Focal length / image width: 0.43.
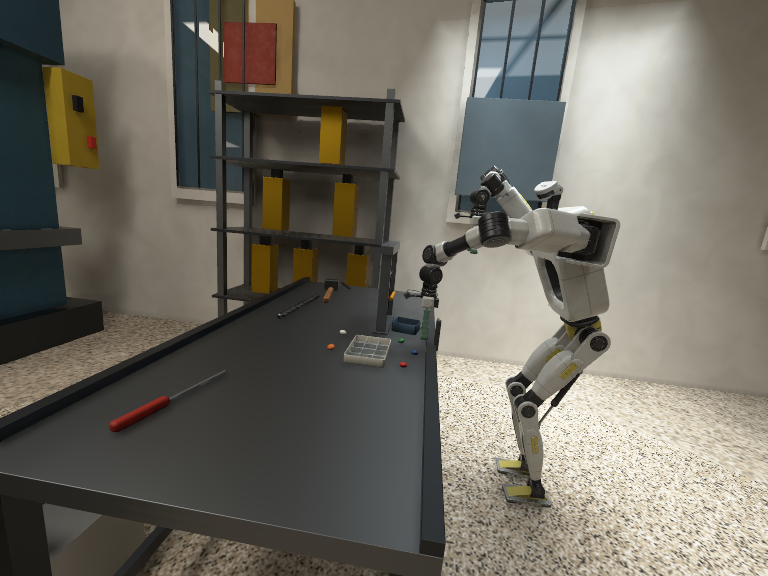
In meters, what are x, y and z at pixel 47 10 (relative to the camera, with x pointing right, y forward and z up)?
(-2.644, 2.713, 2.180)

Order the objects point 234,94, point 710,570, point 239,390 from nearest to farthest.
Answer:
point 239,390, point 710,570, point 234,94

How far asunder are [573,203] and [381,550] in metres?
3.316

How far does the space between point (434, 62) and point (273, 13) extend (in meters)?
1.506

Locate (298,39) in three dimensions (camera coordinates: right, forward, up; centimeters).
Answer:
(-78.4, 316.6, 227.8)

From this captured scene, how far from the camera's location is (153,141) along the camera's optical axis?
3.530 m

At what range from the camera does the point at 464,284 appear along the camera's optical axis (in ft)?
11.168

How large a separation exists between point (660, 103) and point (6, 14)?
5.052m

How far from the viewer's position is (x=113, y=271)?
388.2 centimetres

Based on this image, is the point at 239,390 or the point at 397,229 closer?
the point at 239,390

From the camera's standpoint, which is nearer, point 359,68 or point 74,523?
point 74,523

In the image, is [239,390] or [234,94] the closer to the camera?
[239,390]

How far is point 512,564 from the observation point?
4.685 ft

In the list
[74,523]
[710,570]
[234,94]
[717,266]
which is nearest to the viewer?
[74,523]

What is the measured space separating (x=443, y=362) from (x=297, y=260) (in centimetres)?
170.7

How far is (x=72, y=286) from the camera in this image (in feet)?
13.090

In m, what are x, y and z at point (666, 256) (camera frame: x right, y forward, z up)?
(2.553, 3.121, 0.285)

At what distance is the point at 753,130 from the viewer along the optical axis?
2852mm

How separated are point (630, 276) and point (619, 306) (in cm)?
29.4

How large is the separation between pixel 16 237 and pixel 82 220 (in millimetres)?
1224

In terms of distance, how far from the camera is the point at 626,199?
3.073 m

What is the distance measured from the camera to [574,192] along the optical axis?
311.7 cm

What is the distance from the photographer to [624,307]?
325.2 cm
